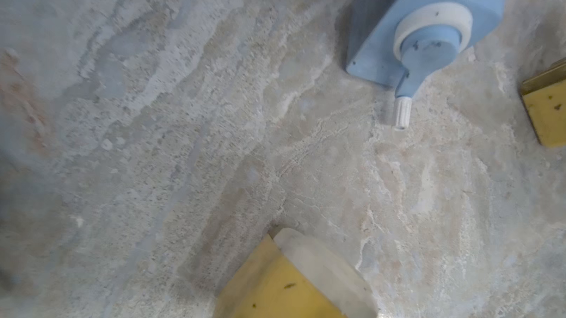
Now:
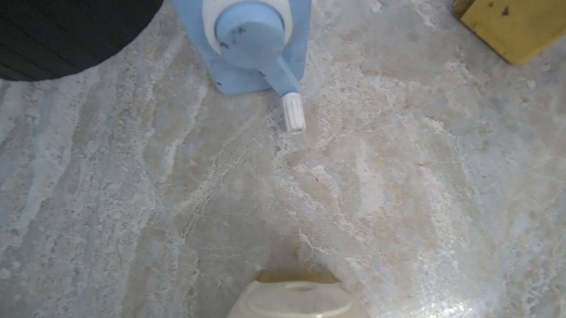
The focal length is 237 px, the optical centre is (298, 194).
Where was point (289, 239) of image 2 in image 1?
[359, 210]
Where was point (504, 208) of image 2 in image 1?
[505, 244]
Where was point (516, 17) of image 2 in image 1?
[563, 114]
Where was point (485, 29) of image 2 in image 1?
[536, 111]
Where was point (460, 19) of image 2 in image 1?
[522, 96]
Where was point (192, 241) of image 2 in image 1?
[284, 182]
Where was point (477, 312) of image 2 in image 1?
[466, 310]
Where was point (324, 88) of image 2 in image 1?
[418, 102]
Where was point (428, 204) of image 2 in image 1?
[460, 222]
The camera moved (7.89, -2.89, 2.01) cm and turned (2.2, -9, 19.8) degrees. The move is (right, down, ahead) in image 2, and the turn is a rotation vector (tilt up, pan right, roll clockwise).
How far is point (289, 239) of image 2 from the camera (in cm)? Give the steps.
Match in image 1: (359, 210)
Lens distortion: small
Without the rotation = (359, 210) rotated by (-2.2, 9, -19.8) degrees = (404, 191)
Parallax in x = 404 − 289 = 115 px
Pixels from centre = 404 − 298 = 106 px
Depth = (focal length × move right − pixels from centre × move ahead) ÷ parallax = (237 × 7.89 − 106 × 2.01) ÷ 115 = (1869.93 − 213.06) ÷ 115 = 1656.87 ÷ 115 = 14.4 cm
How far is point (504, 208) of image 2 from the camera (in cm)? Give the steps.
Match in image 1: (505, 244)
Lens distortion: small
Without the rotation = (505, 244) rotated by (-2.2, 9, -19.8) degrees = (590, 169)
Parallax in x = 590 − 504 = 86 px
Pixels from centre = 590 − 298 = 292 px
Depth = (focal length × move right − pixels from centre × move ahead) ÷ parallax = (237 × 7.89 − 292 × 2.01) ÷ 86 = (1869.93 − 586.92) ÷ 86 = 1283.01 ÷ 86 = 14.9 cm
